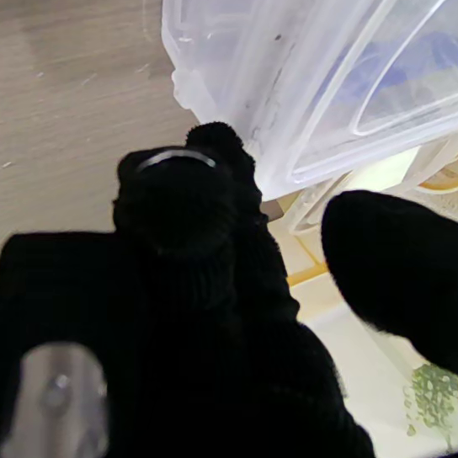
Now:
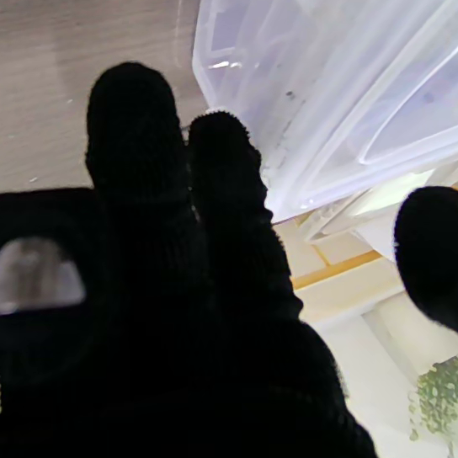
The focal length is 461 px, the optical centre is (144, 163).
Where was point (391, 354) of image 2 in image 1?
[384, 349]
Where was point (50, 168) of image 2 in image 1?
[23, 152]
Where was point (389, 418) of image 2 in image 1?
[385, 415]
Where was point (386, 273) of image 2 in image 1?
hidden
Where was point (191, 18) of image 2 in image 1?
out of view
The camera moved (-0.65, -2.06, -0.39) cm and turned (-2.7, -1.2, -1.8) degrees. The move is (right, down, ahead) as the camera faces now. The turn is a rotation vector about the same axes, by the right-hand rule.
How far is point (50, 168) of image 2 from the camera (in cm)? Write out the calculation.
Match in image 1: (23, 152)
Lens distortion: small
With the camera's turn undone = (23, 152) rotated by (2.7, 1.2, 1.8) degrees = (34, 127)
Shift in y = 127 - 168 = -41 px
Pixels from centre = 127 - 163 = -36 px
Depth = (focal length × move down - pixels from centre × move ahead) / shift = (461 × (-2.06) - (-36) × (-0.39)) / (-41) = (-949.66 - 14.04) / (-41) = -963.7 / (-41) = 23.5 cm
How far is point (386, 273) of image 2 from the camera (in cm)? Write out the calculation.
Match in image 1: hidden, so can't triangulate
Depth ≈ 47.6 cm
